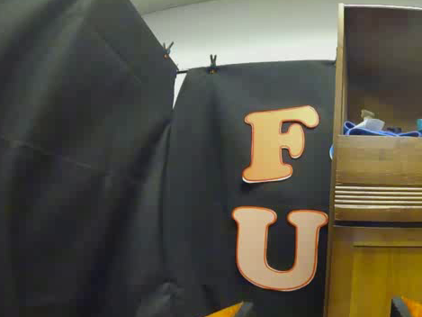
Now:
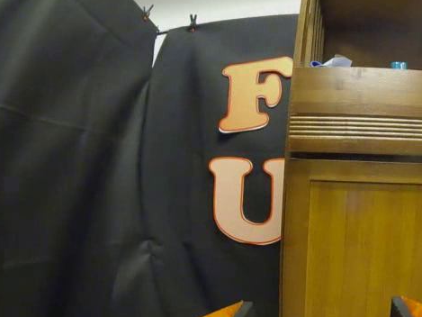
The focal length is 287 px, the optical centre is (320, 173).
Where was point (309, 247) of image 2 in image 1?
[352, 304]
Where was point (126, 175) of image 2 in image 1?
[148, 218]
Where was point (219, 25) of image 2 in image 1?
[239, 68]
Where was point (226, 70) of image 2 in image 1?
[248, 117]
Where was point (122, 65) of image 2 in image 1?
[144, 105]
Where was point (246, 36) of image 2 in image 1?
[267, 81]
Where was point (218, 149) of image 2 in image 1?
[241, 198]
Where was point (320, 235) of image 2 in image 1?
[363, 296]
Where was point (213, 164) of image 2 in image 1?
[237, 213]
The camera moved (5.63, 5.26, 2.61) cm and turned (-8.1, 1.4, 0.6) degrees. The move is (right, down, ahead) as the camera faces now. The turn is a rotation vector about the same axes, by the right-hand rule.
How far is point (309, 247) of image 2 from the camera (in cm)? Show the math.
In image 1: (352, 304)
Lens distortion: too large to triangulate
Depth ≈ 39.6 cm
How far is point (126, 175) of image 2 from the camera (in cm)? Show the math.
In image 1: (148, 218)
Lens distortion: too large to triangulate
Depth ≈ 80.3 cm
